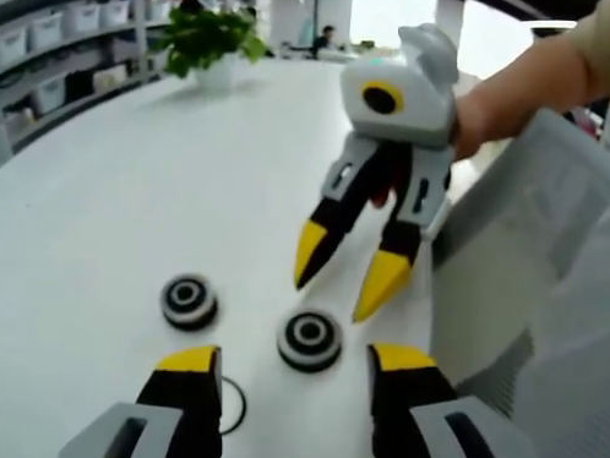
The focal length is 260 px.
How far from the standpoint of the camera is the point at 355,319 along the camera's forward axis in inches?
6.04

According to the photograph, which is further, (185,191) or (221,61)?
(221,61)

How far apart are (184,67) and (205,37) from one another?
12.0cm

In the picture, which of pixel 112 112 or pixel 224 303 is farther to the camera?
pixel 112 112

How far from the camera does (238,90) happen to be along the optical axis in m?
0.716

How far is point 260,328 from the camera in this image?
0.175 meters

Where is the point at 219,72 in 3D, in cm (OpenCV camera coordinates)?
(-25.1, -47.3, 65.6)

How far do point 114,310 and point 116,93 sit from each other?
2790 millimetres

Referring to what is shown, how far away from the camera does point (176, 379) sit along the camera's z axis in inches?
2.87

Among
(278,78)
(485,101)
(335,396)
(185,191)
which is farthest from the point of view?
(278,78)

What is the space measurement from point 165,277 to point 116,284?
2.00 inches

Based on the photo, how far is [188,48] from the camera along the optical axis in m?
0.559

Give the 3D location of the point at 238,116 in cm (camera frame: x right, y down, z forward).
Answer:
(-13.9, -23.8, 50.4)

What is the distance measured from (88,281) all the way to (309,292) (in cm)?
20.9

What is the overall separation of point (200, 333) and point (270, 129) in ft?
1.267

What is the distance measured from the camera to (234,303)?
0.189 meters

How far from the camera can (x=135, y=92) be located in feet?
2.752

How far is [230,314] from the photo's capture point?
18.2 centimetres

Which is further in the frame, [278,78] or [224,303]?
[278,78]

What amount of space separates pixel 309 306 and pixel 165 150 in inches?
14.22

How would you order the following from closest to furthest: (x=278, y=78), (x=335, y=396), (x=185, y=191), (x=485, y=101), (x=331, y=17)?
(x=335, y=396) < (x=485, y=101) < (x=185, y=191) < (x=278, y=78) < (x=331, y=17)

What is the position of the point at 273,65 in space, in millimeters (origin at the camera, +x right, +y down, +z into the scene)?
(-159, -894, 1218)

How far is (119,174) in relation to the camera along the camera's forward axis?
32.3cm
